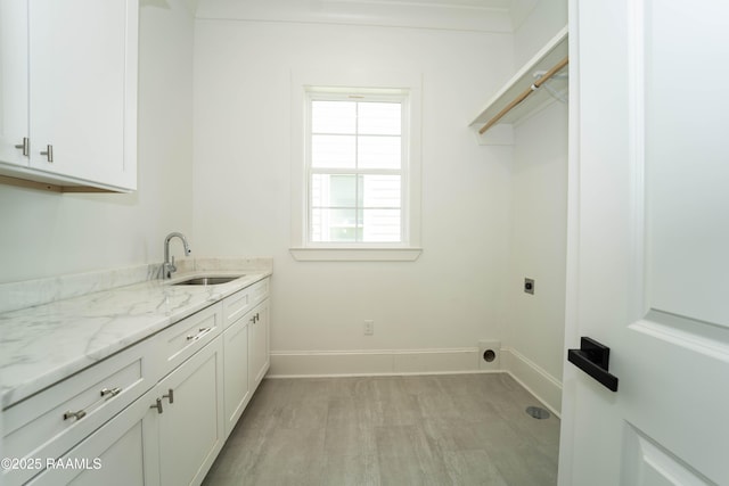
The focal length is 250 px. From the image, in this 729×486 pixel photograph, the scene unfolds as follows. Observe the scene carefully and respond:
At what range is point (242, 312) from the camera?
1566 mm

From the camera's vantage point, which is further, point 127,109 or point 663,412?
point 127,109

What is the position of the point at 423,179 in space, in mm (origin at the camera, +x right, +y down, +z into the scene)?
(519, -564, 2250)

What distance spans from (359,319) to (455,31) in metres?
2.65

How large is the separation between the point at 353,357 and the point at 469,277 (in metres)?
1.24

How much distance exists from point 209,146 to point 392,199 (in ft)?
5.36

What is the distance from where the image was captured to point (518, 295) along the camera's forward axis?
7.13 feet

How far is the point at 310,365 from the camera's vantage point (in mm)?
2162

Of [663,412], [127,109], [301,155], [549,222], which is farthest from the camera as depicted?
[301,155]

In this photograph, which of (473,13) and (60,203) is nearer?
(60,203)

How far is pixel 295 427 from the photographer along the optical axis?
5.19 ft

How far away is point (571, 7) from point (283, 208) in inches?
78.3

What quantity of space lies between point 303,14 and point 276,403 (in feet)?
10.1

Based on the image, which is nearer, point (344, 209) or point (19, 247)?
point (19, 247)

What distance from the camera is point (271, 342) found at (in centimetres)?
216

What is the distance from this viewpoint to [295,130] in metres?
2.16

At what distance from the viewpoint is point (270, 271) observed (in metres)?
2.10

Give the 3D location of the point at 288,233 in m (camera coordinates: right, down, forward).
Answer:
(-0.65, -0.08, 2.19)

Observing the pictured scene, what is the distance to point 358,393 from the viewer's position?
193 cm

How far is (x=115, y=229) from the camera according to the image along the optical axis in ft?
4.78

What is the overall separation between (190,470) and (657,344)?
1.55 metres

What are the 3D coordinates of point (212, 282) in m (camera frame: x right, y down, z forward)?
(-1.17, 0.31, 1.95)

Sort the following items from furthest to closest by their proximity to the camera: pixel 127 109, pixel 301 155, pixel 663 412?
pixel 301 155
pixel 127 109
pixel 663 412
